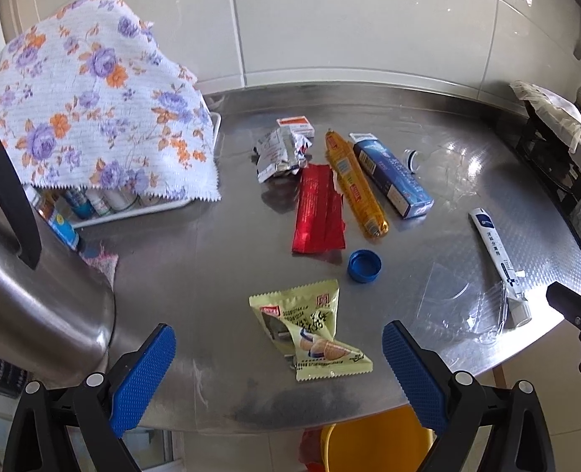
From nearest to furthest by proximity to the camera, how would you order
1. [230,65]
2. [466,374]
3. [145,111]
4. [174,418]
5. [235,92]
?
1. [466,374]
2. [174,418]
3. [145,111]
4. [230,65]
5. [235,92]

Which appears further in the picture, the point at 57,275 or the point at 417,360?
the point at 57,275

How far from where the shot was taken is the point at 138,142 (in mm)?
259

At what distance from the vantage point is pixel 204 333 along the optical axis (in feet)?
0.686

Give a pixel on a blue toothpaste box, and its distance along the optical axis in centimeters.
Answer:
(391,180), 28.7 centimeters

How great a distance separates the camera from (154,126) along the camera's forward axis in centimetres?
26.6

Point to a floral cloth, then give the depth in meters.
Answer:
(100, 98), 0.230 meters

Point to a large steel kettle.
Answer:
(8, 270)

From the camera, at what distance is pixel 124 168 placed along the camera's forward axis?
0.832ft

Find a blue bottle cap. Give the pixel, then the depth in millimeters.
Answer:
(363,266), 242 millimeters

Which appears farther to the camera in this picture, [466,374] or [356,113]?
[356,113]

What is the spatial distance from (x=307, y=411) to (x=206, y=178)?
0.920 ft

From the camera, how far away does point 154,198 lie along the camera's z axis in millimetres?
297

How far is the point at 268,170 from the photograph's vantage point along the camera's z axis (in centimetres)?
29.0

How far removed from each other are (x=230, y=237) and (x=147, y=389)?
0.691ft

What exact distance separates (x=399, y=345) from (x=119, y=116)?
0.364 meters

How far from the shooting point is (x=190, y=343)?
0.666 ft

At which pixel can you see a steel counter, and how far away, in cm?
(205, 270), 25.0 cm

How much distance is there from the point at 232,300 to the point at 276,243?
0.075 metres

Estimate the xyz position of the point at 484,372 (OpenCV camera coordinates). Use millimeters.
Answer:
(192, 128, 170)

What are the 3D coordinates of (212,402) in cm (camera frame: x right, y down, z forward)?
(-6.3, 13.6, 17.1)

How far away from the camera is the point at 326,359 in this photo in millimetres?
163

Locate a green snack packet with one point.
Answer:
(309,333)
